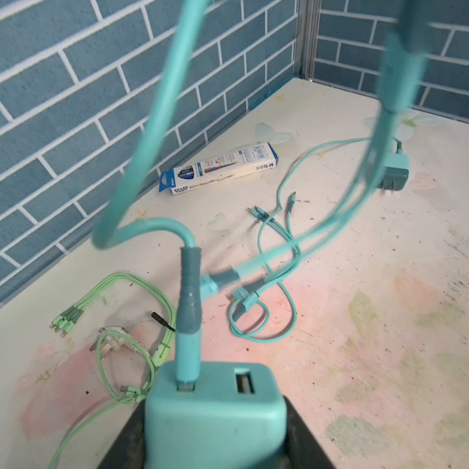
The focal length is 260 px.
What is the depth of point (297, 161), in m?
0.44
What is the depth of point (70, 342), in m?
0.34
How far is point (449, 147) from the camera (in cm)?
40.3
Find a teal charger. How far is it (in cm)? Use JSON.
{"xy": [217, 425], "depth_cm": 7.1}
